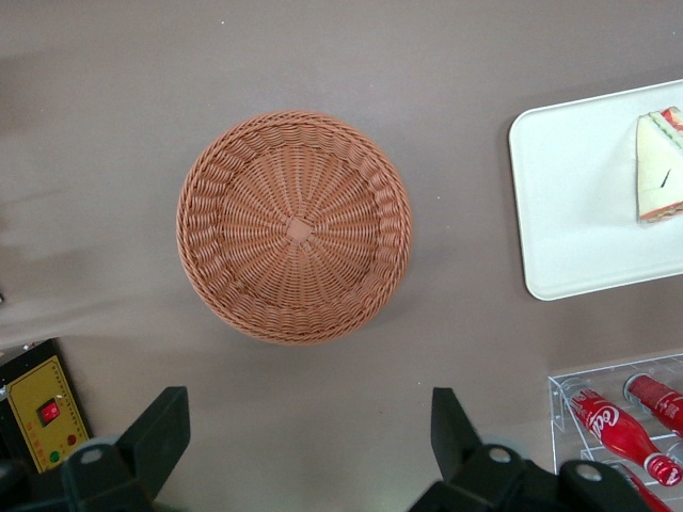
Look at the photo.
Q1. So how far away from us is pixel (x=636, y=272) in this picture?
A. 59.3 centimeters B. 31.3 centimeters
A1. A.

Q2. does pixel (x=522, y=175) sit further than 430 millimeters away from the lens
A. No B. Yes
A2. B.

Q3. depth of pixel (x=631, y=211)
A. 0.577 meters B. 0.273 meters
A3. A.

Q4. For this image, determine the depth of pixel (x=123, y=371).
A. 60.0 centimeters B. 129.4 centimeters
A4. A.

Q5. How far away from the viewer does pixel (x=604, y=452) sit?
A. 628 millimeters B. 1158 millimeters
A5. A.

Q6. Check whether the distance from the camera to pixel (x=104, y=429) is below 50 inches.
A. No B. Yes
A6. B.

